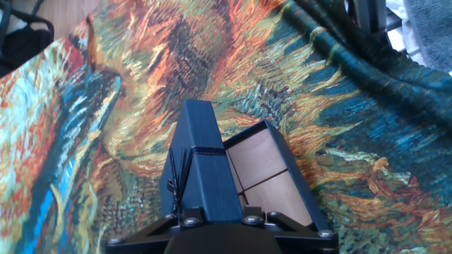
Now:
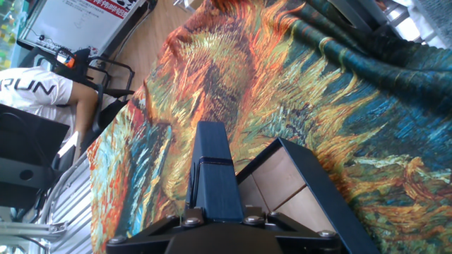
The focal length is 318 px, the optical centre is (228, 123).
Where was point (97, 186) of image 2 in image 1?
[9, 128]
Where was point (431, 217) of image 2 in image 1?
[387, 211]
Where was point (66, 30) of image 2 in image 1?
out of view
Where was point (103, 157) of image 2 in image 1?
[21, 96]
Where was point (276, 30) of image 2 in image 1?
[263, 3]
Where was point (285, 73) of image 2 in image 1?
[267, 50]
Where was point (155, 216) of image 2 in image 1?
[91, 173]
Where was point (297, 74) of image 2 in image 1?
[280, 55]
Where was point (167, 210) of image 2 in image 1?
[108, 169]
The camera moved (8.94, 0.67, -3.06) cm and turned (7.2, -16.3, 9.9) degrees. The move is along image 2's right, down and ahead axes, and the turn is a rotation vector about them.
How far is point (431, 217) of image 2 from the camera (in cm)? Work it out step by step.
Match in image 1: (387, 211)
Lens distortion: small
With the camera's turn undone = (387, 211) rotated by (-7.2, 16.3, -9.9) degrees = (557, 236)
Shift in x = 557 - 431 = 126 px
Pixels from centre = 557 - 228 = 329 px
Depth = (focal length × move right - pixels from centre × move ahead) / shift = (318 × 8.94 - 329 × (-3.06)) / 126 = (2842.92 - (-1006.74)) / 126 = 3849.66 / 126 = 30.6 cm
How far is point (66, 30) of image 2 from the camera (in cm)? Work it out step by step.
Match in image 1: out of view, so can't triangulate
Estimated depth ≈ 285.7 cm
